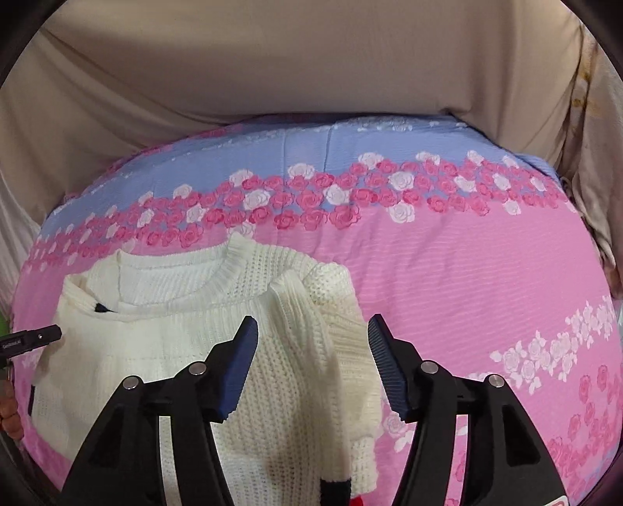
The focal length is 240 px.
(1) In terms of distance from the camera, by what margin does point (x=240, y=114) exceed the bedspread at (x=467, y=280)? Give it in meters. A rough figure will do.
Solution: Point (x=240, y=114) is 0.23 meters farther back.
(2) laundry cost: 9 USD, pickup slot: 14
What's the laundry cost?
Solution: The laundry cost is 9 USD.
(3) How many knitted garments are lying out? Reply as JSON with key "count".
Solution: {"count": 1}
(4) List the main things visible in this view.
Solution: A cream knit sweater, a pink and blue floral sheet, beige fabric behind it, and black gripper parts in the foreground.
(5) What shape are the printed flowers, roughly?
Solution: They're roughly round, rose-like blossoms.
